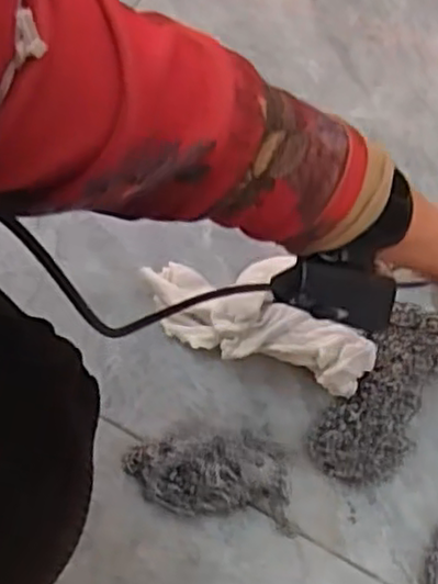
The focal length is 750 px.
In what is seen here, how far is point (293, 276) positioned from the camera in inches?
16.72

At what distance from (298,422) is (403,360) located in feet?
0.322

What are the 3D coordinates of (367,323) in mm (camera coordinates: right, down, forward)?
(87, 18, 437)

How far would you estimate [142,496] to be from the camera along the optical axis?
1.928 feet

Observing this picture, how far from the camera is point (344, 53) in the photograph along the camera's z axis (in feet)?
2.536

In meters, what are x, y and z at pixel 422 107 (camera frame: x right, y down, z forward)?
(0.201, -0.183, 0.725)

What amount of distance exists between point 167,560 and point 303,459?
124 mm

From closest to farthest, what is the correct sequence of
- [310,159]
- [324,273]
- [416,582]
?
1. [310,159]
2. [324,273]
3. [416,582]

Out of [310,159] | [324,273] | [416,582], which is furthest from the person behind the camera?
[416,582]

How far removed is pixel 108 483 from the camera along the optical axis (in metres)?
0.591

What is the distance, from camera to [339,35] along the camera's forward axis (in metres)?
0.778

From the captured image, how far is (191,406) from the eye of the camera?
24.28 inches

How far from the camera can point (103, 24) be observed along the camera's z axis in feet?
0.859

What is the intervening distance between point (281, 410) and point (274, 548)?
10.4 centimetres

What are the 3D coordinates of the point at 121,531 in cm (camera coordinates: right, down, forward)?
(-7.2, 17.7, 57.7)

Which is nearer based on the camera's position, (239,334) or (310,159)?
(310,159)

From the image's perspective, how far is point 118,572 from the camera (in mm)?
569

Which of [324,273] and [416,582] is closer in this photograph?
[324,273]

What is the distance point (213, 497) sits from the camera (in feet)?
1.878

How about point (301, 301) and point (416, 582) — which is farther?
point (416, 582)

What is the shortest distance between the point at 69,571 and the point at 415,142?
480 mm

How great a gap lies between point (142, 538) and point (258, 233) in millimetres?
280

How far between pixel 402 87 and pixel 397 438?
36.2cm
